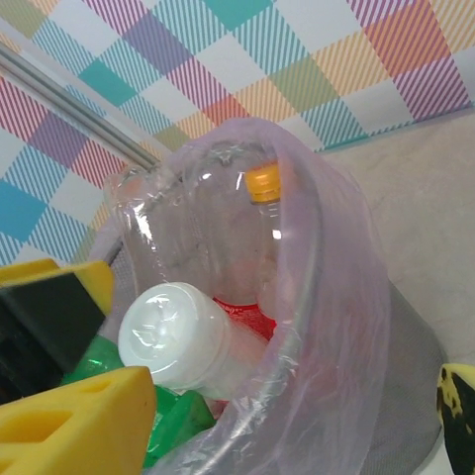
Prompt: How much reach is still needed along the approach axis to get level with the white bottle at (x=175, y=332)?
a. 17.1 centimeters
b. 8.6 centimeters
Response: b.

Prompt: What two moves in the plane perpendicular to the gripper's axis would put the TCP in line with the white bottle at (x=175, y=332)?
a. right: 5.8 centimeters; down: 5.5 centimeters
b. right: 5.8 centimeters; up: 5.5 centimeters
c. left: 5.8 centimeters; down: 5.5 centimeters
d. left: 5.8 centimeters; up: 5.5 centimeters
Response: c.

